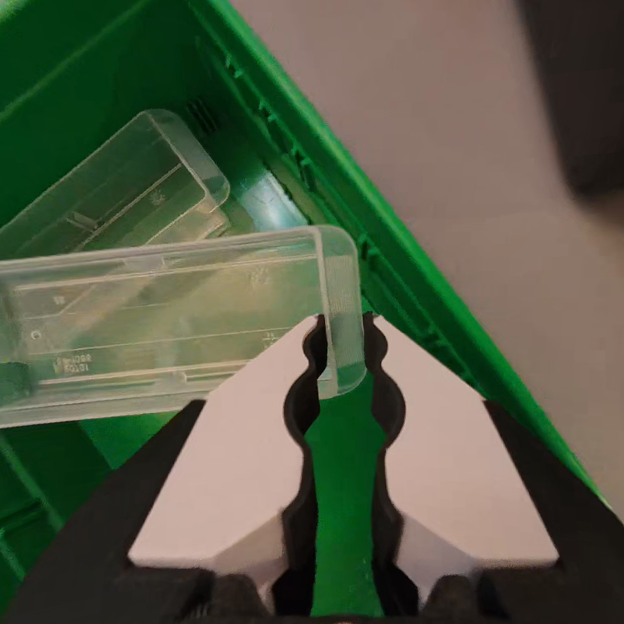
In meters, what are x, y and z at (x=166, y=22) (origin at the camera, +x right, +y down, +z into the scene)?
(-0.063, -0.124, 0.210)

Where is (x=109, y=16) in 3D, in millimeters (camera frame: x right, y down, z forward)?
(-81, -118, 197)

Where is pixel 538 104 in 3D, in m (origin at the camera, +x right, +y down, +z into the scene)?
(0.131, -0.116, 0.247)

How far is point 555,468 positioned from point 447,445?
20 mm

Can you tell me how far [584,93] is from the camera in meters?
0.201

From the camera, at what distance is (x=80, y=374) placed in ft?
0.528

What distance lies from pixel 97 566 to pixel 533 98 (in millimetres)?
293

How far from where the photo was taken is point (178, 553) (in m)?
0.061

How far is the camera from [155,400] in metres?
0.157

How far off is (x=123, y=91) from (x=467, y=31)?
0.631 ft

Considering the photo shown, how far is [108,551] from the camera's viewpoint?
6.2 centimetres

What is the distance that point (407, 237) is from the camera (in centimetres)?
14.5

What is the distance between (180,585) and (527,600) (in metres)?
0.049

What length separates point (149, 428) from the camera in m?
0.252

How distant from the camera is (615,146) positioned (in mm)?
187

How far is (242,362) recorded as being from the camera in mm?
158
